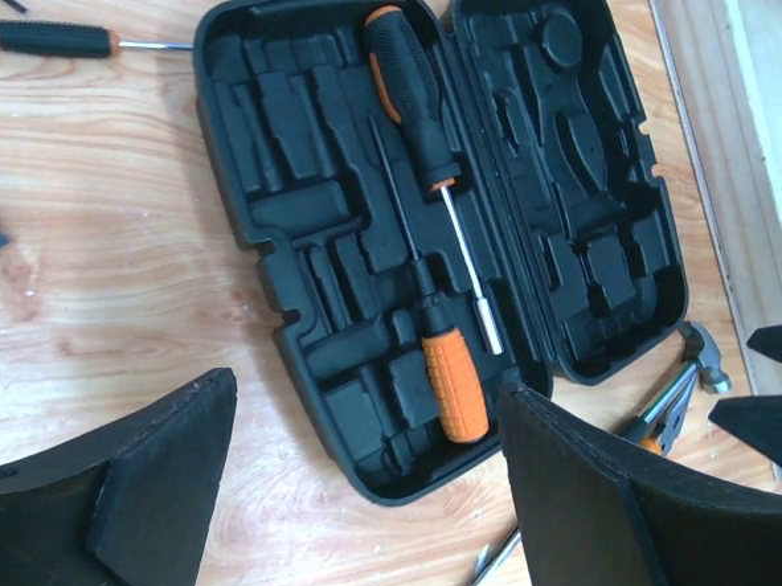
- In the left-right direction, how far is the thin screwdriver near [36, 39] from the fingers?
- 14.1 cm to the left, approximately.
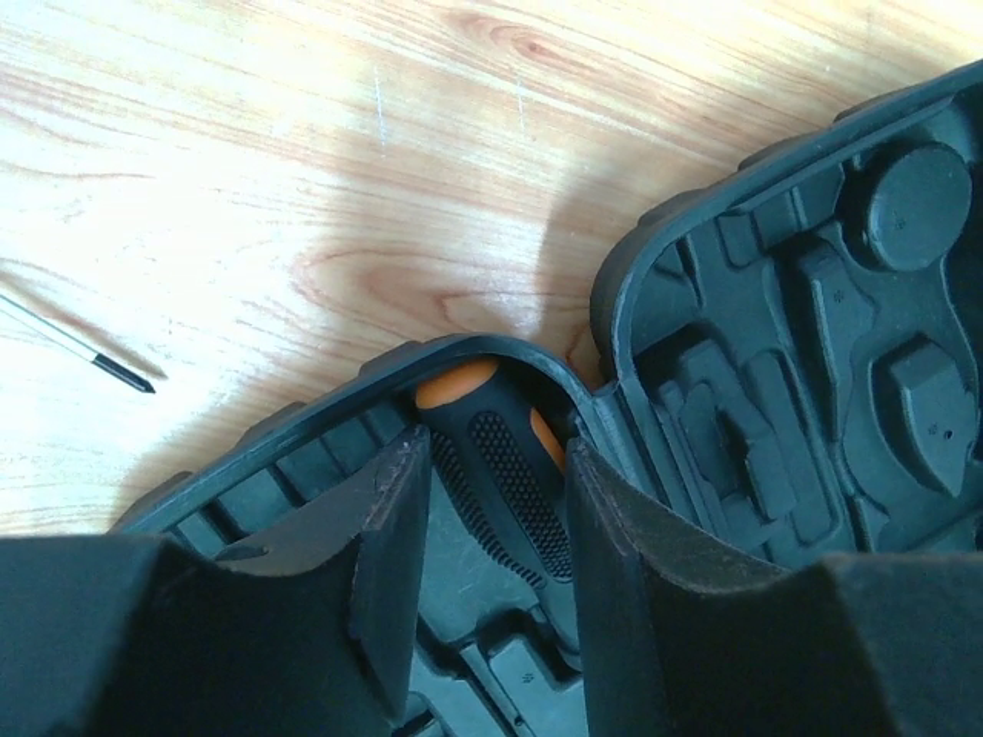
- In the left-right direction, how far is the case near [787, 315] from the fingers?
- 8.4 cm to the right, approximately.
